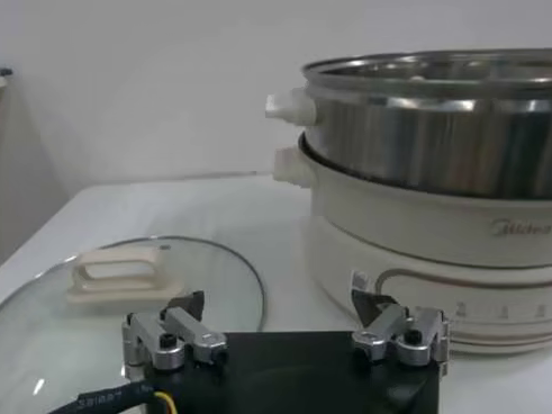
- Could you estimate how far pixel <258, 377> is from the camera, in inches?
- That's 5.7 inches.
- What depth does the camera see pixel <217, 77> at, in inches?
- That's 25.3 inches.
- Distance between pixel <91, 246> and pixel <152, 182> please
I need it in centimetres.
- Around 23.1 centimetres.
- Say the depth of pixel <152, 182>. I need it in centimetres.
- 70.5 centimetres or so.
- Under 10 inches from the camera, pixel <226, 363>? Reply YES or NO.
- YES
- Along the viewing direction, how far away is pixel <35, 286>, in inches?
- The camera is 16.4 inches from pixel <35, 286>.
